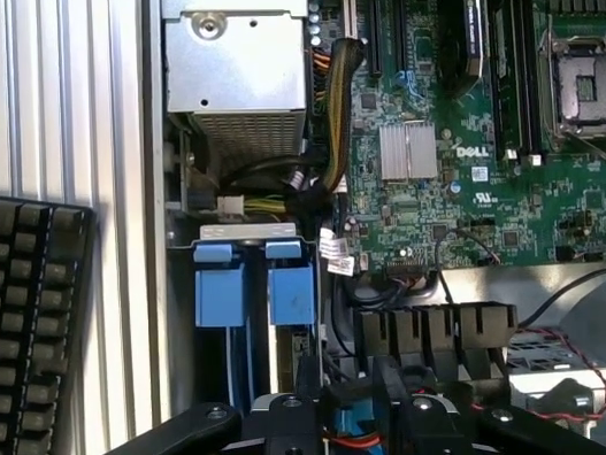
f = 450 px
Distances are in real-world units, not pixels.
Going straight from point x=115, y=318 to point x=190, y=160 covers 20 centimetres.
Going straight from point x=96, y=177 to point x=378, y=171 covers 23 centimetres.
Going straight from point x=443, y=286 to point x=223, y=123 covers 20 centimetres.
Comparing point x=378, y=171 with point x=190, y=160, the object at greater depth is point x=378, y=171.
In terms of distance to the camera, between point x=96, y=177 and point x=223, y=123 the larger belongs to point x=96, y=177.
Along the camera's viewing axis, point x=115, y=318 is 37 centimetres out.
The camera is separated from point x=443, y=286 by 33 centimetres.
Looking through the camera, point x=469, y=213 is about 36 centimetres away.
